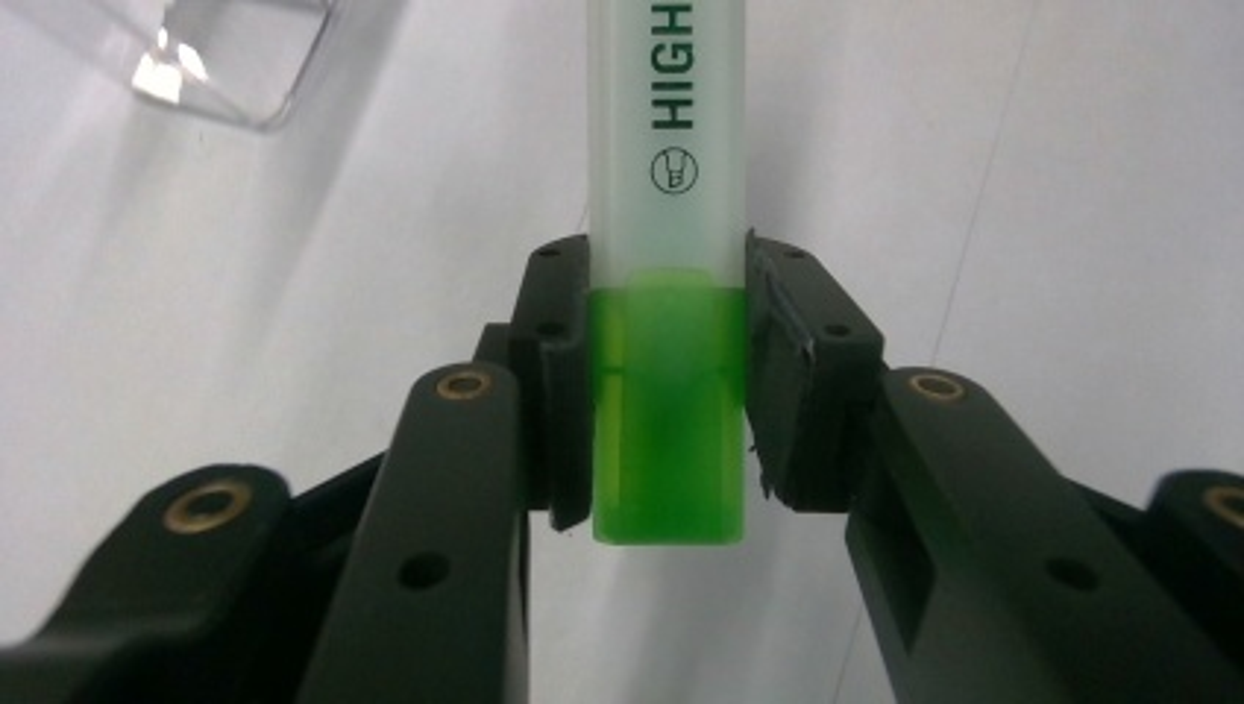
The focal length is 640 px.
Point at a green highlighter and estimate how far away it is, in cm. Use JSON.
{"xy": [667, 294], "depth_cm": 8.9}
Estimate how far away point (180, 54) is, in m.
0.200
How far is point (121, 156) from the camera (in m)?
0.196
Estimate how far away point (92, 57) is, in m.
0.206
